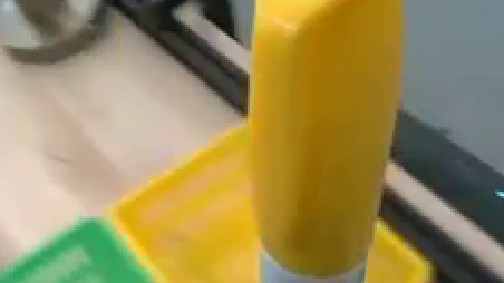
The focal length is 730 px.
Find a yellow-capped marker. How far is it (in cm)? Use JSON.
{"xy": [326, 50], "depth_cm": 5.9}
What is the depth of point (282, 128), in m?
0.07
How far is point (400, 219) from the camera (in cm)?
44.6
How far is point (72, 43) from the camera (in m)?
0.59
